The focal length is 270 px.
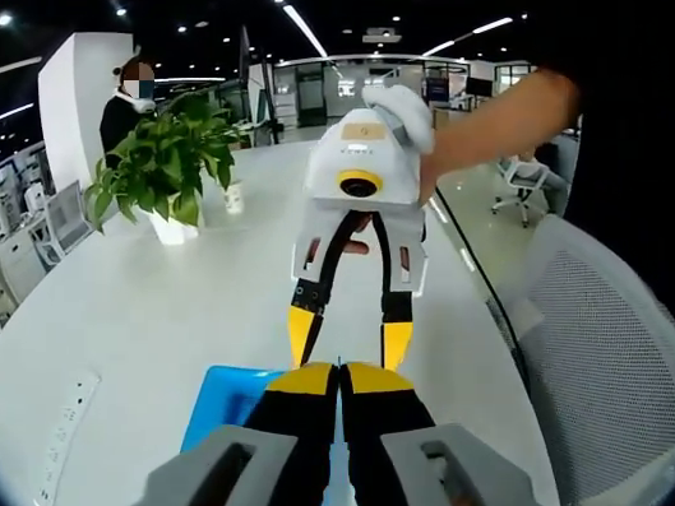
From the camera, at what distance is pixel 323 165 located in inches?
5.97

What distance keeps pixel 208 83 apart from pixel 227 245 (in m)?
5.738

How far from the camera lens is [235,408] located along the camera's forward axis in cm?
24.7

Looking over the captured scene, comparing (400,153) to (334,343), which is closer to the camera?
(400,153)

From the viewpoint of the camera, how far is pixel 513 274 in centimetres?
32.9

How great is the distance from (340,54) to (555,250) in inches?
246.35

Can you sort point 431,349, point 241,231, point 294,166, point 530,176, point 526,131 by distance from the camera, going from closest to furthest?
point 526,131
point 431,349
point 241,231
point 294,166
point 530,176

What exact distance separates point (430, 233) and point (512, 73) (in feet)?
21.669

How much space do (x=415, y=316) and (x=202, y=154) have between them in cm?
49.8

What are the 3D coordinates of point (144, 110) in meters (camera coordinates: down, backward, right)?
(-0.744, -1.007, -1.025)

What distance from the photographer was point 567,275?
242 millimetres

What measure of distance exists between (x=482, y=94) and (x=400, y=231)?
5.339 meters

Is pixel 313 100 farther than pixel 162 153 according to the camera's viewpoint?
Yes

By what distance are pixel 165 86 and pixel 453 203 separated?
5.456m

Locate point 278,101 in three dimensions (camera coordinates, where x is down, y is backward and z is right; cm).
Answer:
(-338.2, -524.9, -131.6)

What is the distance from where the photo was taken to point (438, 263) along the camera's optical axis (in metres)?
0.447

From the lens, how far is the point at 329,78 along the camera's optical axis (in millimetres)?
5003

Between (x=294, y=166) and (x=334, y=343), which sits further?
(x=294, y=166)

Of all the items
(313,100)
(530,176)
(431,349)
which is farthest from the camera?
(313,100)

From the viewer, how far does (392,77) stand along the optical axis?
4.872 meters

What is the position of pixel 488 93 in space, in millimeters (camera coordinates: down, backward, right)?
(-2920, -3780, 2806)

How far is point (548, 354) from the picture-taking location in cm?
24.2

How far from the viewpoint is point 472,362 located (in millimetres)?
276
